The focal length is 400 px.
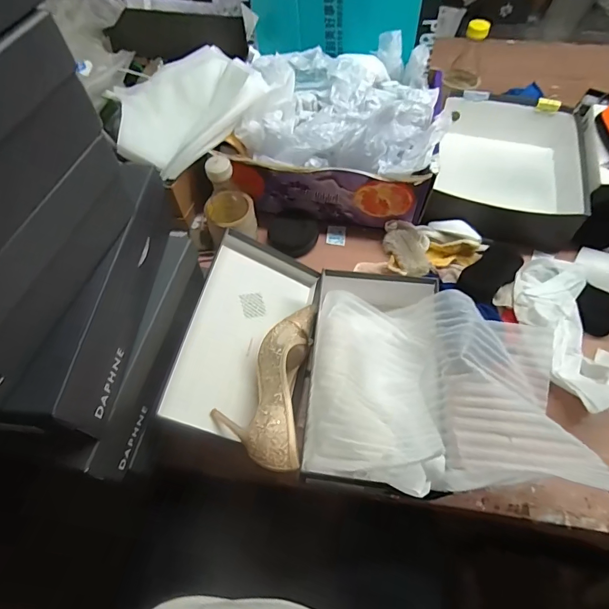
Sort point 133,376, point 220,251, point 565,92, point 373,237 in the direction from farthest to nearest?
1. point 565,92
2. point 373,237
3. point 220,251
4. point 133,376

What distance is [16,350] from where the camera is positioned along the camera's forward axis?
324mm

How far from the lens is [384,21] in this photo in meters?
0.72

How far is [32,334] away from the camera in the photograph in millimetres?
337

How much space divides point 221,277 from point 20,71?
0.38m

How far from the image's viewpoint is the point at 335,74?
734 mm

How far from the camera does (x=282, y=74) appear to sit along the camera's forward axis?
685mm

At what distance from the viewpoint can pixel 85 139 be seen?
13.18 inches

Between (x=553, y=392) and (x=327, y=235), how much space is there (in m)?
0.45

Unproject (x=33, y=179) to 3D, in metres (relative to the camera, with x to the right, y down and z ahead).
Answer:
(-0.208, -0.096, 0.299)

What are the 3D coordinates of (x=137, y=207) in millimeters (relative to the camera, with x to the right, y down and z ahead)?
(-185, -107, 434)

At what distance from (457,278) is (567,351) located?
0.20 metres

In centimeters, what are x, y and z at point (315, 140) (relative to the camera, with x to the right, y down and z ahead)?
(1.8, -27.2, 65.9)

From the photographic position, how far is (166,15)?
799 mm

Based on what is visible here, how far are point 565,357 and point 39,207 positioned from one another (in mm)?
690

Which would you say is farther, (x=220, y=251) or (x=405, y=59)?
(x=405, y=59)

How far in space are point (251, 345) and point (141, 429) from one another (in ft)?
0.64

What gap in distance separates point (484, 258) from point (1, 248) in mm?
667

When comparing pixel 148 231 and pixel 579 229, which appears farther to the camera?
pixel 579 229

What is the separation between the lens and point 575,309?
0.63 m

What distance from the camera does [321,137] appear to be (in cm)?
65.2

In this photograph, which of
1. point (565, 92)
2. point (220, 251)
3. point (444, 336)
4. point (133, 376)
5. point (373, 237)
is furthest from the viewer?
point (565, 92)

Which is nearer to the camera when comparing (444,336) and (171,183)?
(444,336)
